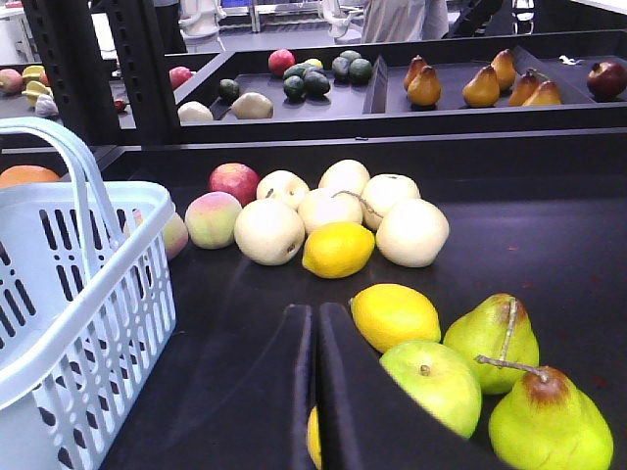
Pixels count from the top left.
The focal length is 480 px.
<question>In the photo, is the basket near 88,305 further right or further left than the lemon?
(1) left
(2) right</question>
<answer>(1) left</answer>
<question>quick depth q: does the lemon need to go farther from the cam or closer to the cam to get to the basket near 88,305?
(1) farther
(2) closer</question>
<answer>(2) closer</answer>
